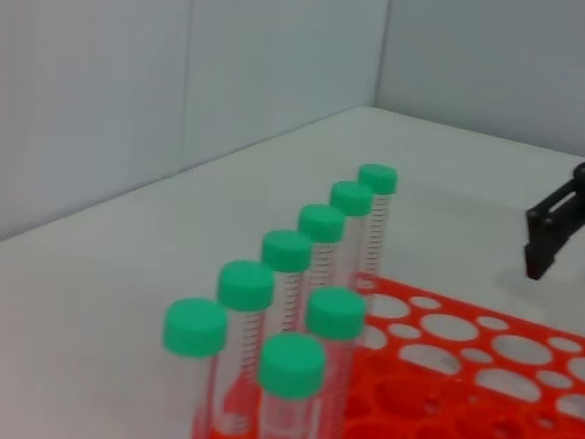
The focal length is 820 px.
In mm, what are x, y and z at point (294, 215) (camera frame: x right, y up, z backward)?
(2, 3, -668)

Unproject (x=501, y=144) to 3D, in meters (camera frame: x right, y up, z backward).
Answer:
(0.237, 0.085, -0.924)

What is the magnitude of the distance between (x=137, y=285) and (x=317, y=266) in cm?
19.9

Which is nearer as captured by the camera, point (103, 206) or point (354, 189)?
point (354, 189)

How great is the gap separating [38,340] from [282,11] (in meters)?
0.430

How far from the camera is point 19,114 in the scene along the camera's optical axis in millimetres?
545

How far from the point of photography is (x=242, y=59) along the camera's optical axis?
0.745 metres

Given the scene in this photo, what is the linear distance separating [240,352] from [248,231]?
0.316 meters

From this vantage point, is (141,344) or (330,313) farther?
(141,344)

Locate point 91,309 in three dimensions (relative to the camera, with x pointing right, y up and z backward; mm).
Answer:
(-121, -54, -500)

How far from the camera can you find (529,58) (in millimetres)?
907

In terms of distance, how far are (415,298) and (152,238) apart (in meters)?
0.227

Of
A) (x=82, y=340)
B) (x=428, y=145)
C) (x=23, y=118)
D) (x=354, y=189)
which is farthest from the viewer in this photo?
(x=428, y=145)

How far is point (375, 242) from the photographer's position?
441 mm

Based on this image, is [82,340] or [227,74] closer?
[82,340]

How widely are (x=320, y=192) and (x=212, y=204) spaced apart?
10.5 cm

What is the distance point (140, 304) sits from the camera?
513mm

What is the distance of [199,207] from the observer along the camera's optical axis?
0.660m

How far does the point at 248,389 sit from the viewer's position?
1.055 ft

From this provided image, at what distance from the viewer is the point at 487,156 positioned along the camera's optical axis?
874 millimetres

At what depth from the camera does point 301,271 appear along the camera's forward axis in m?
0.340

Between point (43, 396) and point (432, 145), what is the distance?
1.871 ft

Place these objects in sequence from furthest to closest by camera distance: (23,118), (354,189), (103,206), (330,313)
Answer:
(103,206)
(23,118)
(354,189)
(330,313)
